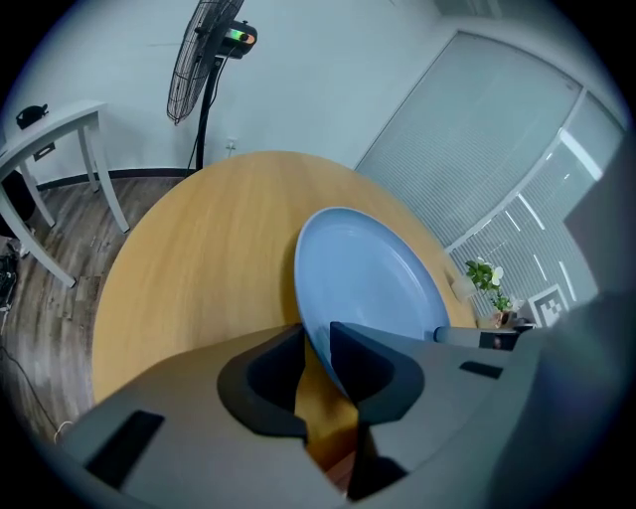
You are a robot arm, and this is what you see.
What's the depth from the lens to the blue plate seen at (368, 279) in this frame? Its depth is about 16.7 centimetres.
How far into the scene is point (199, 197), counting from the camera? Approximately 13.6 centimetres.
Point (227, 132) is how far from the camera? Roughly 90.3 centimetres.
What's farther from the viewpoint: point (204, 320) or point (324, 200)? My answer is point (324, 200).
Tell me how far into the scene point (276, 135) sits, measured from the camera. 102.8 centimetres.
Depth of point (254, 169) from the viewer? Somewhere near 21.8 centimetres.
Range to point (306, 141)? Roughly 111.5 centimetres.
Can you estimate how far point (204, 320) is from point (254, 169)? 22.8 centimetres or so.
